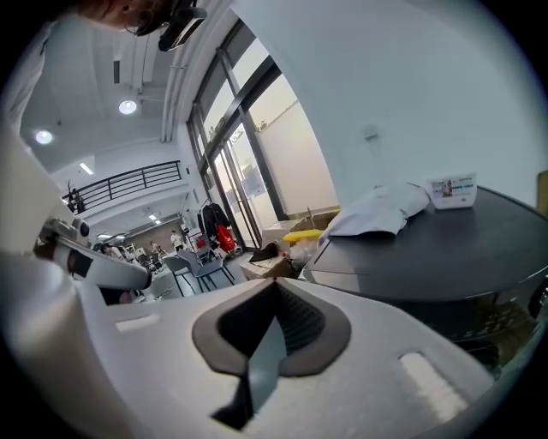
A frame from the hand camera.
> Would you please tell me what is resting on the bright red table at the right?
The table at the right is black, not red; a white cloth and a small white container are on it.
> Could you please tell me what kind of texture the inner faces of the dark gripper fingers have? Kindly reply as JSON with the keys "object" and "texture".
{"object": "inner faces of the gripper fingers", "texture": "ridged"}
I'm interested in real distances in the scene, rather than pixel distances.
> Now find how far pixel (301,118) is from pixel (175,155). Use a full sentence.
The Euclidean distance from pixel (175,155) to pixel (301,118) measures 4.87 m.
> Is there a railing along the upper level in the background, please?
Yes, there is a dark railing.
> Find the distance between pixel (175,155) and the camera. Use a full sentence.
Measured from the camera, pixel (175,155) is 3.86 m away.
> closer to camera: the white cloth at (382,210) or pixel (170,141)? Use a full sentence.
Of the white cloth at (382,210) and pixel (170,141), the lower depth value goes to the white cloth at (382,210).
